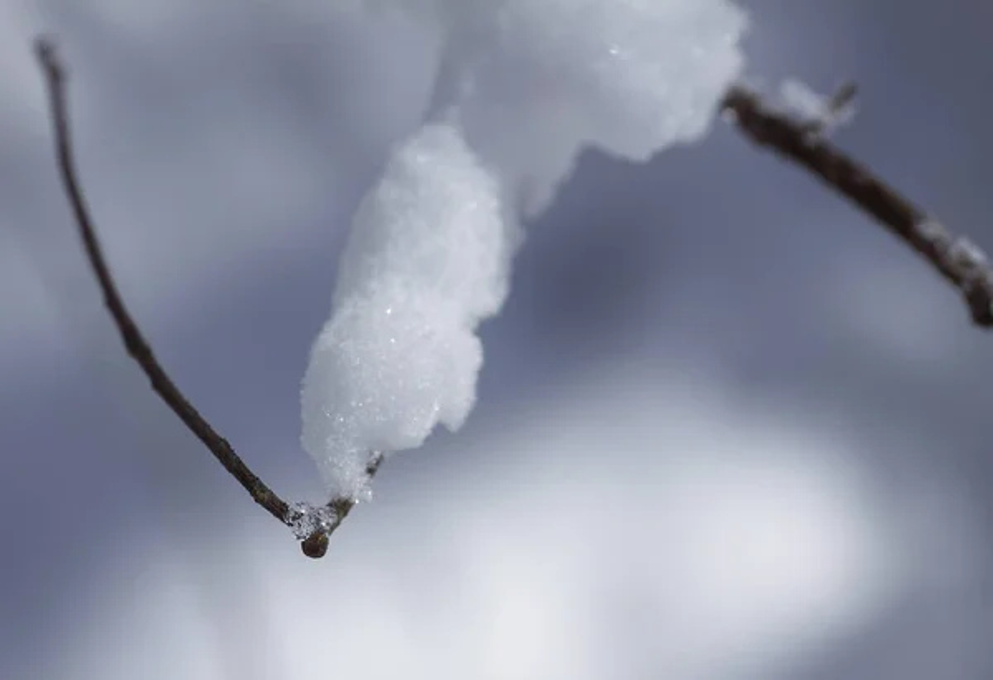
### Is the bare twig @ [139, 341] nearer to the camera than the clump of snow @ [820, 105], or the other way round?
The bare twig.

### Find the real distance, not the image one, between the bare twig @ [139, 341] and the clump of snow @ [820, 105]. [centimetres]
8.2 centimetres.

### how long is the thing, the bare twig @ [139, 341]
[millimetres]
53 millimetres.

